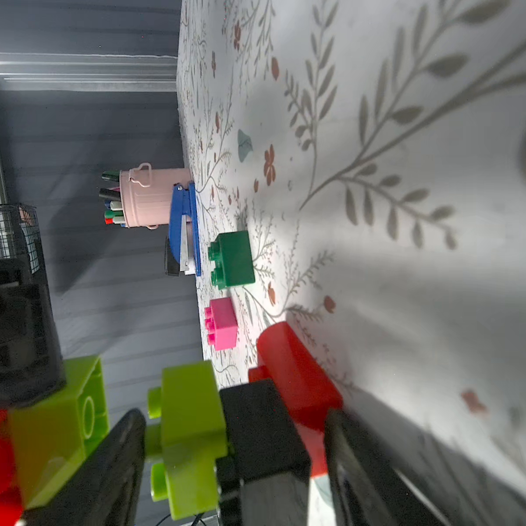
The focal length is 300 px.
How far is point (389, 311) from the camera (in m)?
0.070
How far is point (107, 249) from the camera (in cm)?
63.7
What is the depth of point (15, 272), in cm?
16.1
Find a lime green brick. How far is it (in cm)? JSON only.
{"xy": [189, 488], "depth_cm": 8.6}
